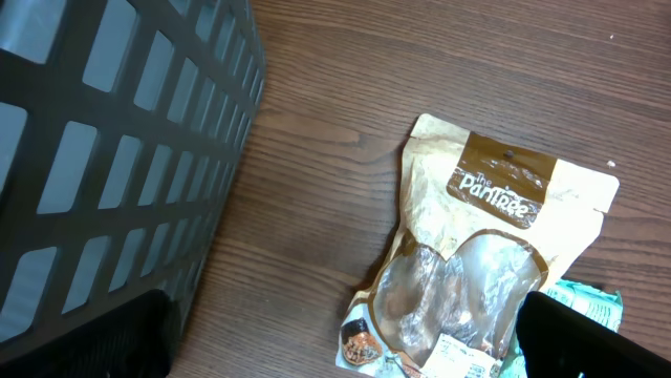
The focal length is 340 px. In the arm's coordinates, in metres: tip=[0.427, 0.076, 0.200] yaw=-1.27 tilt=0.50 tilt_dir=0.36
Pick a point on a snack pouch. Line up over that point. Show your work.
Snack pouch: at (600, 305)
Where the gripper would land: (342, 239)
Offset right in the image ≈ 0.201 m
Offset up in the image ≈ -0.046 m
Image right, in the arm's axes = (cos(yaw), sin(yaw)) = (cos(-1.27), sin(-1.27)) = (0.296, -0.955)
Image up, in the arm's axes = (-sin(yaw), cos(yaw)) = (0.955, 0.296)
Move = offset right × image right + offset up × image up = 0.201 × (0.296, -0.955) + (-0.046) × (0.955, 0.296) = (0.016, -0.206) m
Goal = tip + move = (0.427, 0.076) + (0.016, -0.206) = (0.443, -0.130) m
Length of the move = √(0.016² + (-0.206)²) = 0.207 m
Lined up to begin with (within 0.02 m)? 0.207 ≥ 0.02, so no
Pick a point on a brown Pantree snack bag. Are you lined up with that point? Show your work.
Brown Pantree snack bag: at (504, 206)
Where the gripper would land: (342, 239)
Offset right in the image ≈ 0.126 m
Offset up in the image ≈ 0.030 m
Image right, in the arm's axes = (cos(yaw), sin(yaw)) = (cos(-1.27), sin(-1.27)) = (0.296, -0.955)
Image up, in the arm's axes = (-sin(yaw), cos(yaw)) = (0.955, 0.296)
Move = offset right × image right + offset up × image up = 0.126 × (0.296, -0.955) + 0.030 × (0.955, 0.296) = (0.066, -0.111) m
Goal = tip + move = (0.427, 0.076) + (0.066, -0.111) = (0.493, -0.035) m
Length of the move = √(0.066² + (-0.111)²) = 0.129 m
Lined up (within 0.02 m)? 0.129 ≥ 0.02, so no
